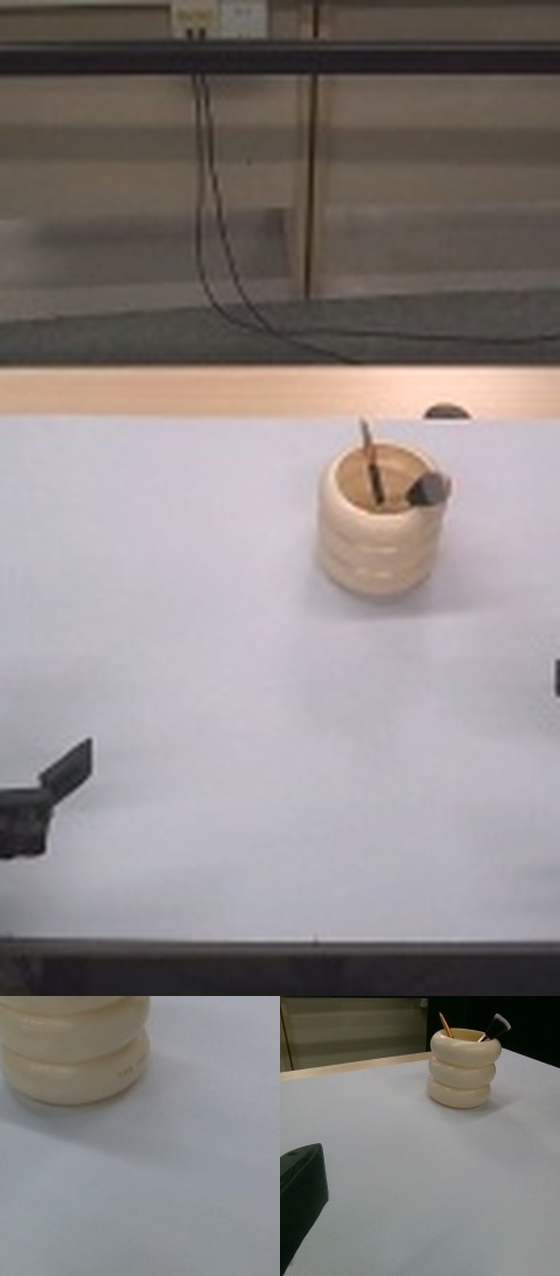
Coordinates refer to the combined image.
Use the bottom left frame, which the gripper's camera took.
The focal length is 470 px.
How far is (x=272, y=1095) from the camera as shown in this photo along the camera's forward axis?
0.305 meters

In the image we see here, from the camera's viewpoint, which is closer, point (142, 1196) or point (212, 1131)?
point (142, 1196)

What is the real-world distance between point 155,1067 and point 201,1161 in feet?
0.306

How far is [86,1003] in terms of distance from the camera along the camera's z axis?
244 millimetres

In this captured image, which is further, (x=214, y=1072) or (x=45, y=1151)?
(x=214, y=1072)

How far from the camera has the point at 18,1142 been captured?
26.9 centimetres

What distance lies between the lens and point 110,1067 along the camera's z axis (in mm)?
279

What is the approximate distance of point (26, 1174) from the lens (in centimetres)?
25.0

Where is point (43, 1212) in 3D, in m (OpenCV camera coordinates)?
(-0.049, 0.039, 0.231)

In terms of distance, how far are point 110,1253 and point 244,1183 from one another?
0.080 m

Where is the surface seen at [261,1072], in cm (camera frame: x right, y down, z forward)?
(7.9, -4.3, 32.4)

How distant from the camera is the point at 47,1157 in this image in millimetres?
261

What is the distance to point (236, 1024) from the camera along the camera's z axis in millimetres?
370

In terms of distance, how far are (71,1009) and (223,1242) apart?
13.9 centimetres

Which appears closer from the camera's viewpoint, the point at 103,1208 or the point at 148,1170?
the point at 103,1208

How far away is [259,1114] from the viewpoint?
0.955 ft

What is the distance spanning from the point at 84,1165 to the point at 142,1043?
9.0 cm

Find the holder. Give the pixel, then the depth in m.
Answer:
[69, 1009], 0.244 m
